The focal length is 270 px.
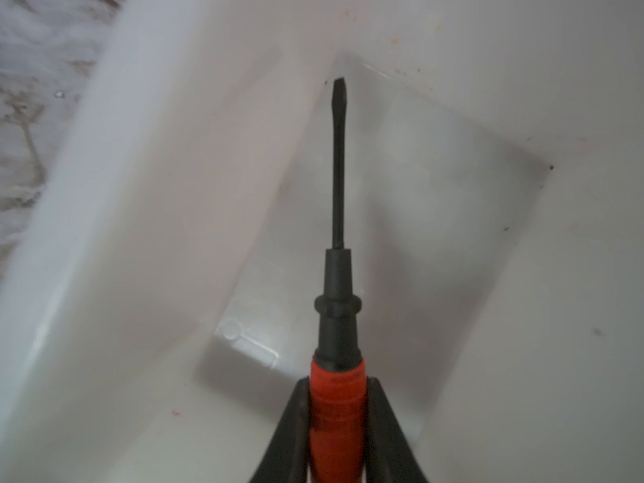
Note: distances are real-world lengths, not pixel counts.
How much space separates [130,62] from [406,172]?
0.124m

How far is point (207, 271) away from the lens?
118 mm

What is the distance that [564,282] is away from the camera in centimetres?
11.0

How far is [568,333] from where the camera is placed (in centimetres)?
11.1

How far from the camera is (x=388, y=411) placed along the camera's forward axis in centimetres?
7.5

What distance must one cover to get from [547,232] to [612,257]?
0.029 metres

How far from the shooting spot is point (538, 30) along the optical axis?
105mm

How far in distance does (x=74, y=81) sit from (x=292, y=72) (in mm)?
94

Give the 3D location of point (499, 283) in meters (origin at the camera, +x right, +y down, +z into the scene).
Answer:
(0.076, 0.017, 0.111)

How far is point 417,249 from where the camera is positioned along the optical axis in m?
0.113

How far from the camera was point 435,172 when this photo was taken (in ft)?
0.362

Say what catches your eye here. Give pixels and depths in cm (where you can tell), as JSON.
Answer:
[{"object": "bin", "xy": [585, 293], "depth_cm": 10.9}, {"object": "screwdriver", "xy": [336, 318]}]

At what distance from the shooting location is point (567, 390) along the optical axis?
0.368 ft

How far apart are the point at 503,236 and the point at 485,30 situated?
0.261 feet

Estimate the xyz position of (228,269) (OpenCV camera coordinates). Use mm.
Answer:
(-39, 11, 118)
